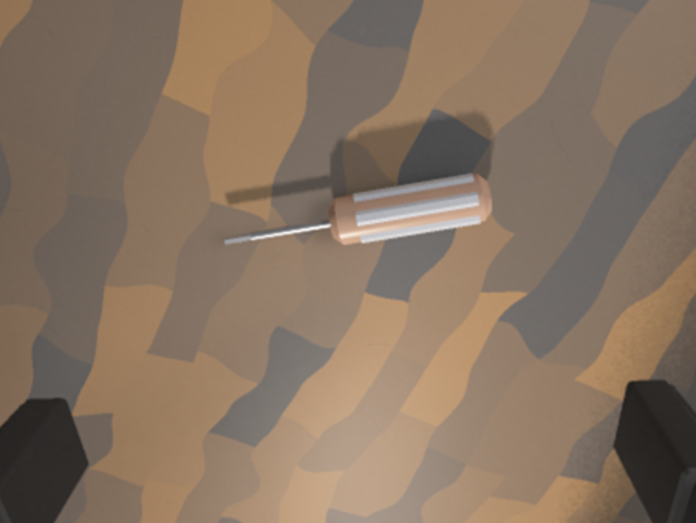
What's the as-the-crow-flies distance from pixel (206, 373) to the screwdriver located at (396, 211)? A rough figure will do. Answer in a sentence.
The segment joining pixel (206, 373) and the screwdriver located at (396, 211) has a length of 12cm.
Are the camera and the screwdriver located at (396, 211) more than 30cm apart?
No.
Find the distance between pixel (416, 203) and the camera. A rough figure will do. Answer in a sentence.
The image puts pixel (416, 203) at a depth of 18cm.
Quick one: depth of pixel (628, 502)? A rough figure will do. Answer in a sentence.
The estimated depth of pixel (628, 502) from the camera is 27cm.
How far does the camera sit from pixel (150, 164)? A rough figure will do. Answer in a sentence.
Along the camera's viewing axis, pixel (150, 164) is 19cm out.
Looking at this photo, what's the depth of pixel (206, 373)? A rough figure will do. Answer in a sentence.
The estimated depth of pixel (206, 373) from the camera is 24cm.
